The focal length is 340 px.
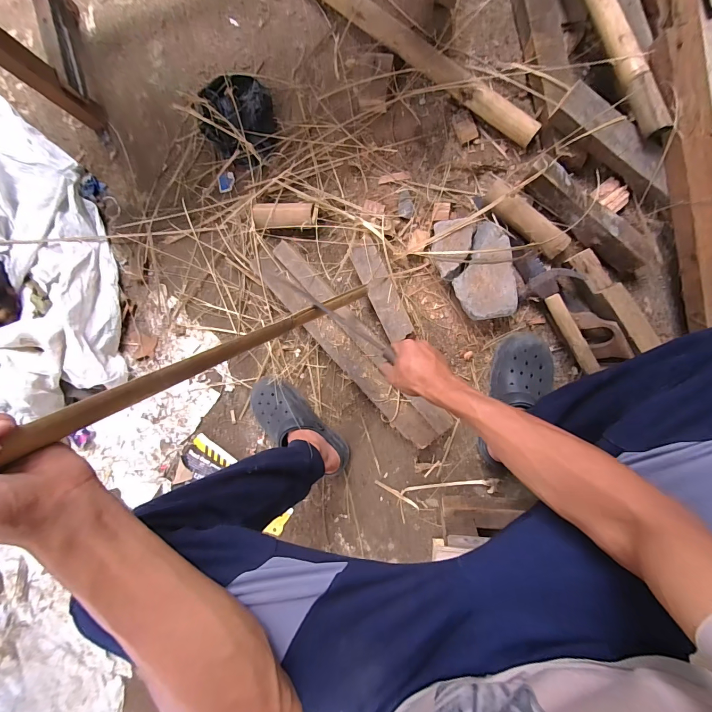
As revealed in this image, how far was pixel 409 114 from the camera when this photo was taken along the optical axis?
730 mm

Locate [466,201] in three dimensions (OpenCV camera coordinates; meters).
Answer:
(0.237, -0.329, 0.725)

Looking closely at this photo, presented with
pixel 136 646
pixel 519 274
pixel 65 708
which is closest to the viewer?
pixel 136 646

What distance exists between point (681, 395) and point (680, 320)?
0.48m

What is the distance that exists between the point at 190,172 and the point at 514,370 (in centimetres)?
86.0

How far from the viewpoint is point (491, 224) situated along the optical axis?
649 mm

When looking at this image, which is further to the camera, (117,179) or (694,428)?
(117,179)

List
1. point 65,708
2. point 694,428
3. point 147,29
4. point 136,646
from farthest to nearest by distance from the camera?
point 65,708 → point 147,29 → point 694,428 → point 136,646

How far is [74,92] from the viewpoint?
2.493 ft

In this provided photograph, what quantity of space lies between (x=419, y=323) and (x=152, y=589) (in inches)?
24.51

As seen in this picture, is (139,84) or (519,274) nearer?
(519,274)

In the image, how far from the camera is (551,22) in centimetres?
64.4

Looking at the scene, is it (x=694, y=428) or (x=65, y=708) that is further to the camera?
(x=65, y=708)

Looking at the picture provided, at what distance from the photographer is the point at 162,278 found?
2.755 ft

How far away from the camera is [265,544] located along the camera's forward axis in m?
0.39

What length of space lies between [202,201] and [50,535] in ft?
2.53

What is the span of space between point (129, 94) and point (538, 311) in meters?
1.08

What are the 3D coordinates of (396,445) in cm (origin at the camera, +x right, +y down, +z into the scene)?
(9.2, 20.4, 77.7)

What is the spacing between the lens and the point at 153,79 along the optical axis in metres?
0.83

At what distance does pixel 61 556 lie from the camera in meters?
0.24

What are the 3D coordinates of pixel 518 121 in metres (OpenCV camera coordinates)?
(0.316, -0.456, 0.658)

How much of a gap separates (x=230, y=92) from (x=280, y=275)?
0.40 metres

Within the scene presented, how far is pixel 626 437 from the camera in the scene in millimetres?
352
